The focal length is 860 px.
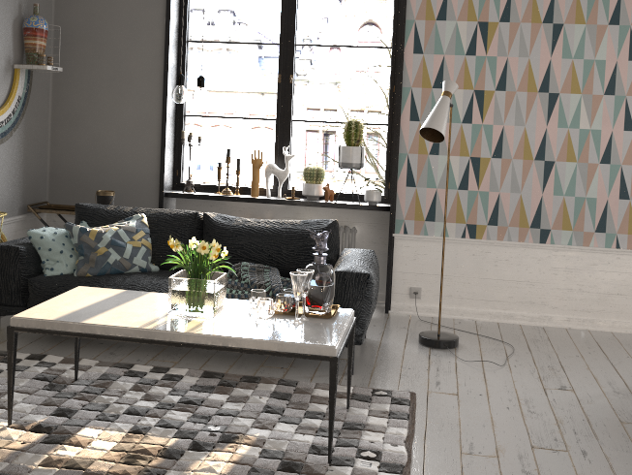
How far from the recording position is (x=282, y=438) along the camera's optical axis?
152 inches

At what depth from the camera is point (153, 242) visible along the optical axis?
550 cm

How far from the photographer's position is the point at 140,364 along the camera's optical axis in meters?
4.80

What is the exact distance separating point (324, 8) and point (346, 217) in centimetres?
3149

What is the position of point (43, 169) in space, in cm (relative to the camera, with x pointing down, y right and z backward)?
(-54, -215, -667)

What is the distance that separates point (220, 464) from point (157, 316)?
74cm

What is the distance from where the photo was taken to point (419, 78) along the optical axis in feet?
20.5

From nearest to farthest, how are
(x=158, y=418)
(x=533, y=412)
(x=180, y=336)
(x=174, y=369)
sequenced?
(x=180, y=336), (x=158, y=418), (x=533, y=412), (x=174, y=369)

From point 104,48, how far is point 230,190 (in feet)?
4.89

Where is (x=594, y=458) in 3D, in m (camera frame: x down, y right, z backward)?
(0.96, 1.22, -3.91)

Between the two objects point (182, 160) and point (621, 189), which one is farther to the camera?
point (182, 160)

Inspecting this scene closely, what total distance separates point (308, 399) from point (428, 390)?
2.34ft

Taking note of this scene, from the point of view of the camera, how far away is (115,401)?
4.20 meters

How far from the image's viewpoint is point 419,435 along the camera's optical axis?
4.05 m

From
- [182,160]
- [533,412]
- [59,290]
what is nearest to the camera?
[533,412]

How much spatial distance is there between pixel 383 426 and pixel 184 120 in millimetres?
3498

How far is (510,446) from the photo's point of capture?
3.98m

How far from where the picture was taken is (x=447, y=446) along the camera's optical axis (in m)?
3.93

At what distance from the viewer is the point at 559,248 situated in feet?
20.5

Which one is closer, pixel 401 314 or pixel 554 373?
pixel 554 373

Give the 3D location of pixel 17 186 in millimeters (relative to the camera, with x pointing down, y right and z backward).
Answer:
(-377, -2217, -6299)

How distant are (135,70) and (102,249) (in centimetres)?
190

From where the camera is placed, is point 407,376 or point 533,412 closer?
point 533,412
